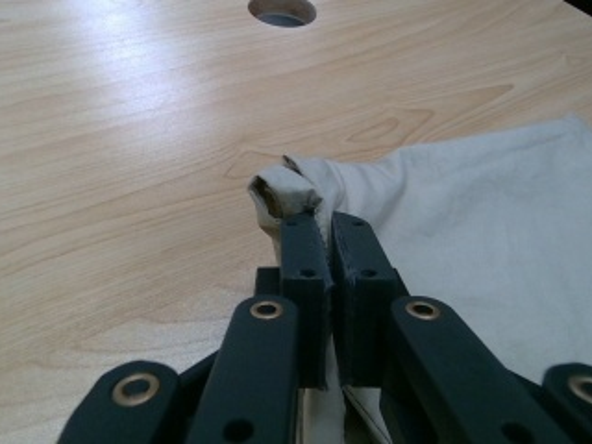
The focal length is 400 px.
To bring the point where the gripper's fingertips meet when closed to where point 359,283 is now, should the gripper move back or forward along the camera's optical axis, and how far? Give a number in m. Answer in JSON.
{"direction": "back", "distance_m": 0.038}

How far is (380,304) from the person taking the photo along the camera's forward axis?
7.6cm

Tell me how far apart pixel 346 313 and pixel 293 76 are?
19.4cm

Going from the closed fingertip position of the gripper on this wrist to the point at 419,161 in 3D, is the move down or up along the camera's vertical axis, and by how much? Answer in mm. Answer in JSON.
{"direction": "up", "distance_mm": 37}

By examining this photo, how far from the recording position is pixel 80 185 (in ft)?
0.568

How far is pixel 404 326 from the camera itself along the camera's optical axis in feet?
0.219

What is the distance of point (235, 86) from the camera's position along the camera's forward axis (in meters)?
0.229

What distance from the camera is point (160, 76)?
0.740 ft

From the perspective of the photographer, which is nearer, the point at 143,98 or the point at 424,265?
the point at 424,265

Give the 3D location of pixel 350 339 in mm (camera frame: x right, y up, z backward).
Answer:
(10, -23, -78)

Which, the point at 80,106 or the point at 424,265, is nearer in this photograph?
the point at 424,265

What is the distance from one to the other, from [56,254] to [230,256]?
67mm

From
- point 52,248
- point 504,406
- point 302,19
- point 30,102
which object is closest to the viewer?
point 504,406

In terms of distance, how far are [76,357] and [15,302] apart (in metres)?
0.033

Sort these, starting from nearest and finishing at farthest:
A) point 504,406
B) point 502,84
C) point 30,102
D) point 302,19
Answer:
point 504,406
point 30,102
point 502,84
point 302,19

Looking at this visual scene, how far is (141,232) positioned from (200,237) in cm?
2.4

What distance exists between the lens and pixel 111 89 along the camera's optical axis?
214 mm

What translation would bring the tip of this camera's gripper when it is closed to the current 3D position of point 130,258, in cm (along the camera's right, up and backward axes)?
(-7.2, -0.7, -4.2)

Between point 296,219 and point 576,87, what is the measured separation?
0.881ft

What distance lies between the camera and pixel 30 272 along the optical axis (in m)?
0.147

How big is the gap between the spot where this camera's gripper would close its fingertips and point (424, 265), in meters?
0.068

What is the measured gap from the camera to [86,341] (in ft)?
0.442

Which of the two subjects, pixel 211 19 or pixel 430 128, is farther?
pixel 211 19

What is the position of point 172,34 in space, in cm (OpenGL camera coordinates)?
(-7.9, 12.0, -25.4)

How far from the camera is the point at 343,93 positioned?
0.777ft

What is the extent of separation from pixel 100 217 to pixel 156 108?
7.4 centimetres

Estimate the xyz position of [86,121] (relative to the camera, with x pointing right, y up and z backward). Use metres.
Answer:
(-0.105, 0.051, -0.198)
